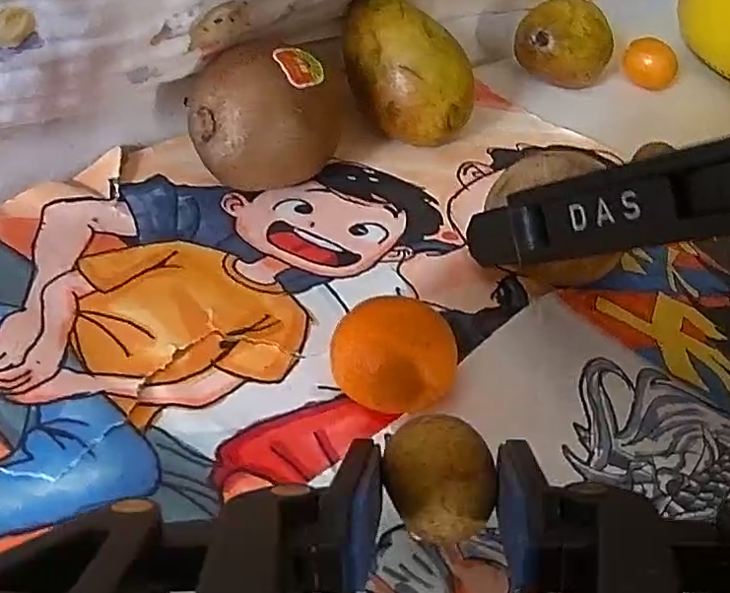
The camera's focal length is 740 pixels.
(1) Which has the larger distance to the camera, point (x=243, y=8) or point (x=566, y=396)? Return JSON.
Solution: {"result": "point (x=243, y=8)"}
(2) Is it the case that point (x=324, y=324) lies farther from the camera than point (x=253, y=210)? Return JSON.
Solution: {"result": false}
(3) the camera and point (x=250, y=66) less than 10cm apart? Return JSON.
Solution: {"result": false}
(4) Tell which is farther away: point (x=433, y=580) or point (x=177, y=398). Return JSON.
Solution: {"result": "point (x=177, y=398)"}
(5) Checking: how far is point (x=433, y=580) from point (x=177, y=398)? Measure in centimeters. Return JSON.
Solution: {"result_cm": 8.3}
